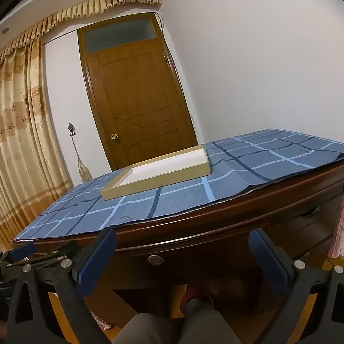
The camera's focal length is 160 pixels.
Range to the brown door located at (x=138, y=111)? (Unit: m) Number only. 1.55
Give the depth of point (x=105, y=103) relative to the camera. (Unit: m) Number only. 1.43
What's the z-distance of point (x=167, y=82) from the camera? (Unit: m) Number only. 1.59
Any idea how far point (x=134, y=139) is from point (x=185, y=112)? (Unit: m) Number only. 0.63
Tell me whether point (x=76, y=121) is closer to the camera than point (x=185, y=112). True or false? True
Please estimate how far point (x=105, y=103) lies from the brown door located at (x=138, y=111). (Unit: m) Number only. 0.35
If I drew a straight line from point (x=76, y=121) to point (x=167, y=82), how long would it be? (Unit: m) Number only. 1.03
